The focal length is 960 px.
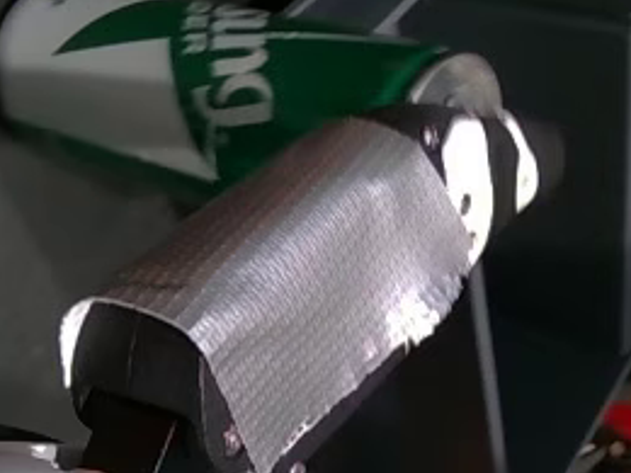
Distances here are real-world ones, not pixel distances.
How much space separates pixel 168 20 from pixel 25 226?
0.09m

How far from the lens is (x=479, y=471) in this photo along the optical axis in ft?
1.16

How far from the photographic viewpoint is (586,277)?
44.2 centimetres

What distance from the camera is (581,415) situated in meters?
0.43

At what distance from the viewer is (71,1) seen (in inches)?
10.10

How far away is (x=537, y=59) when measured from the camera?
388mm

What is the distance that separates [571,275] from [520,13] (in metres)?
0.13

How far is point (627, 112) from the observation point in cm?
38.0

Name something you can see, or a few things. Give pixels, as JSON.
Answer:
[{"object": "box", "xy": [556, 202]}]

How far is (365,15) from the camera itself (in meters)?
0.31

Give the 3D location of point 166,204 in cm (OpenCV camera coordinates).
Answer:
(-5.2, -1.0, 33.8)

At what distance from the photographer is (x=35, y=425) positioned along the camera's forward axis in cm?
31.0

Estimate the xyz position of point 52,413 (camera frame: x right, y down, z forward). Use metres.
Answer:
(-0.087, 0.059, 0.315)
